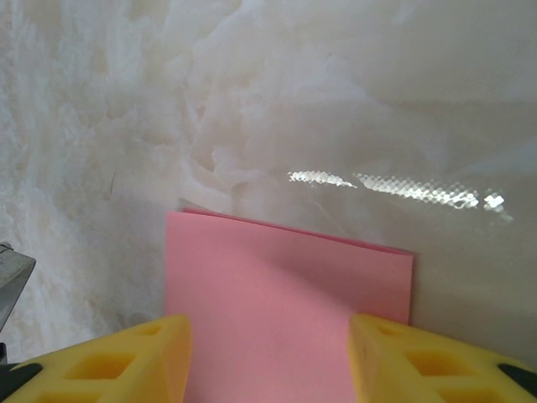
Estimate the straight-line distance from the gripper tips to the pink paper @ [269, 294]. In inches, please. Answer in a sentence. The distance from the fingertips to the pink paper @ [269, 294] is 0.7 inches.
